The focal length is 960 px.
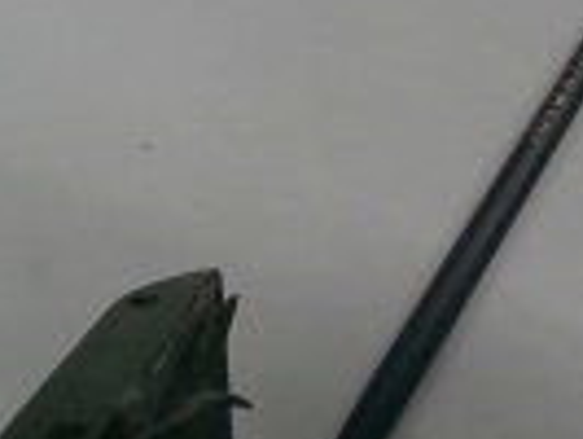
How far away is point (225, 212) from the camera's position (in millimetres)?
177

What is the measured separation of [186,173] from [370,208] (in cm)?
3.4

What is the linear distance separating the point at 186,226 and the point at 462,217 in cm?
5.0

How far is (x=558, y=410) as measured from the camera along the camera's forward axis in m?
0.163

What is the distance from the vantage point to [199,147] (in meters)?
0.178

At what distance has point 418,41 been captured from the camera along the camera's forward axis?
0.172 m

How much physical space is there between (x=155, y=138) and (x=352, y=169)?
37 millimetres

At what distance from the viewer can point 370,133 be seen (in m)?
0.173

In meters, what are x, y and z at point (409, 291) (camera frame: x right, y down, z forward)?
(0.021, 0.013, 0.169)

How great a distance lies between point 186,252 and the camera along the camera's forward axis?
0.178 metres

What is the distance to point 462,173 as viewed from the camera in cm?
16.9

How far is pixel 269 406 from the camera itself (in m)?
0.173

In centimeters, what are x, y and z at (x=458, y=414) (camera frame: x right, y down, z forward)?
(3.0, 3.5, 16.7)

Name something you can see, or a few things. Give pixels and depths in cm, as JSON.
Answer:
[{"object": "slim dark brush", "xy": [458, 278], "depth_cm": 16.6}]
